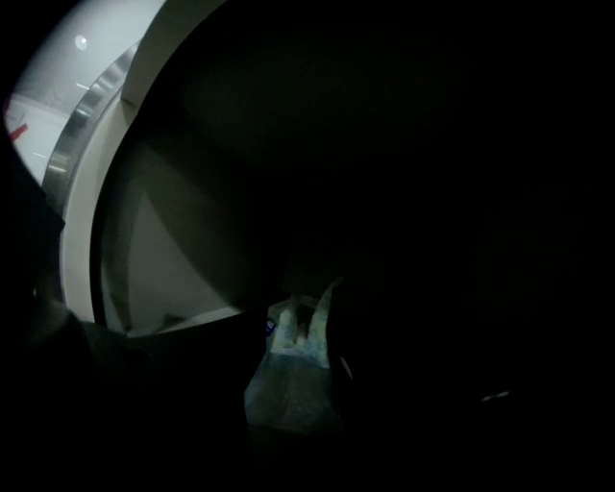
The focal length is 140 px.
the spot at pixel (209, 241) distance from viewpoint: 6.5 inches
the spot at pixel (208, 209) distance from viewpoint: 6.1 inches
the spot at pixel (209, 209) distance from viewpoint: 6.1 inches
